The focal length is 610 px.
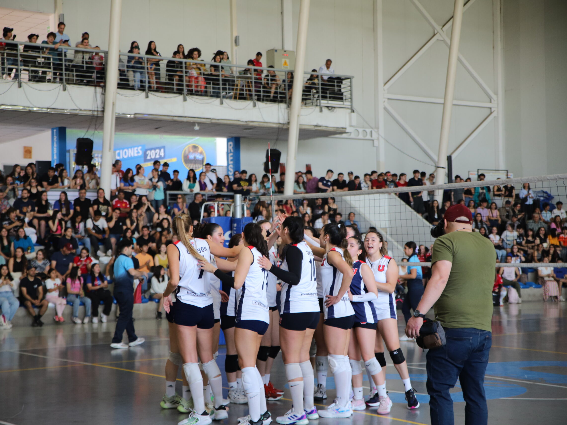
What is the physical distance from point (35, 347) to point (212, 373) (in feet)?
19.2

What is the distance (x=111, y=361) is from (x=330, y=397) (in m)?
3.73

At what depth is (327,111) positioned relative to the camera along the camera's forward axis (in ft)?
69.4

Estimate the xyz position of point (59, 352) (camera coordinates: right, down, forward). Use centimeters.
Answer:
(-362, 226, 972)

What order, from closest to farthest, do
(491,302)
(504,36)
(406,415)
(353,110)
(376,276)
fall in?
1. (491,302)
2. (406,415)
3. (376,276)
4. (353,110)
5. (504,36)

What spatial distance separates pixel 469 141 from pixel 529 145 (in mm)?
2550

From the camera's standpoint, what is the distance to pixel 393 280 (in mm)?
6751

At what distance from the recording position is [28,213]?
48.6 ft

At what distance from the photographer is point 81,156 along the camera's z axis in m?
16.5

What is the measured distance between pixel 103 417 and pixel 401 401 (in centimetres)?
298

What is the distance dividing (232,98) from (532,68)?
1412 cm

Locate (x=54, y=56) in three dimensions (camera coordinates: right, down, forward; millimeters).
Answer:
(-6471, -4425, 17050)

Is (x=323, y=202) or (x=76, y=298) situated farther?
(x=323, y=202)

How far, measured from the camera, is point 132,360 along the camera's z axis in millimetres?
8938

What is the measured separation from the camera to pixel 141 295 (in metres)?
14.9

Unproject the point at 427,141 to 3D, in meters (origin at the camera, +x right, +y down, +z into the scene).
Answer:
(6.03, -2.98, 25.61)

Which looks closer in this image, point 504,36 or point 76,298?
point 76,298

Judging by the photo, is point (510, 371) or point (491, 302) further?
point (510, 371)

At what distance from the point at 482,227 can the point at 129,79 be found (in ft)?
36.4

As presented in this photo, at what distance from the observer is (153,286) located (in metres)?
15.0

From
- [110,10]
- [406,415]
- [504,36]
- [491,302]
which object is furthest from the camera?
[504,36]

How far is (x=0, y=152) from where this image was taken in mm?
25387

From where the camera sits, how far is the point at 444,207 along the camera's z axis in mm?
17920
